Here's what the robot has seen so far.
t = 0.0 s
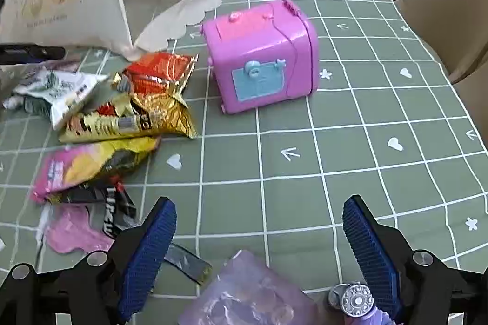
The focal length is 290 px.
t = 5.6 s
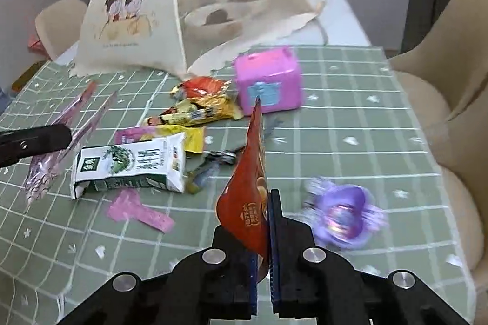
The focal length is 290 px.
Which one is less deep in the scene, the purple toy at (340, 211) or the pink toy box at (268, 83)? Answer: The purple toy
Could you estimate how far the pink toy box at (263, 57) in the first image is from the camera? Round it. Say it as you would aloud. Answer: Twenty-two centimetres
